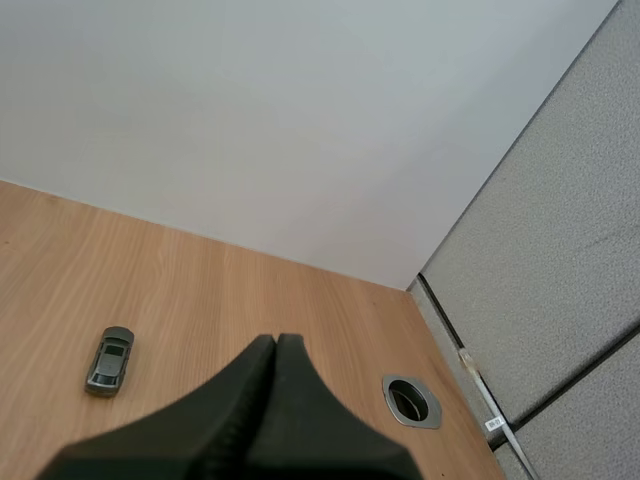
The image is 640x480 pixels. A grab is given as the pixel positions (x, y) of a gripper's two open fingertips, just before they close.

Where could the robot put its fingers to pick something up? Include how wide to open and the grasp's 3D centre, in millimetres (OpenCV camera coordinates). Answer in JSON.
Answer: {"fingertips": [[79, 357], [139, 366]], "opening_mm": 48, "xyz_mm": [-182, 102, 331]}

